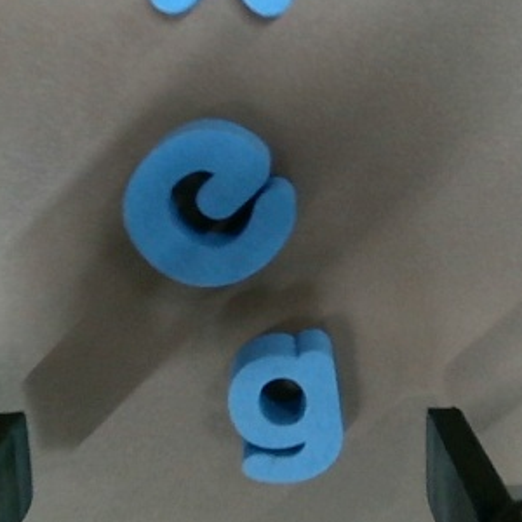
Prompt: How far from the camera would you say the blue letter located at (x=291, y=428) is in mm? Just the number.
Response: 146

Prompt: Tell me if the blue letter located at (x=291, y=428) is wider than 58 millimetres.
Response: Nope.

